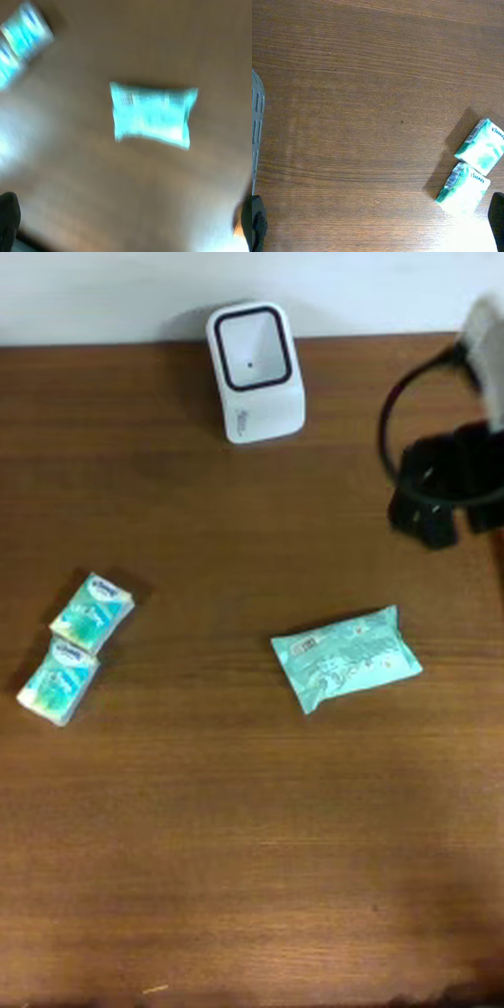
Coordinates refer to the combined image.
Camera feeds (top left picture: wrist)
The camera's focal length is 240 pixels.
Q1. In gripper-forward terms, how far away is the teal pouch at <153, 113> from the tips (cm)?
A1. 26.4 cm

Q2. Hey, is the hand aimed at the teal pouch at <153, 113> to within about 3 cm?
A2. No

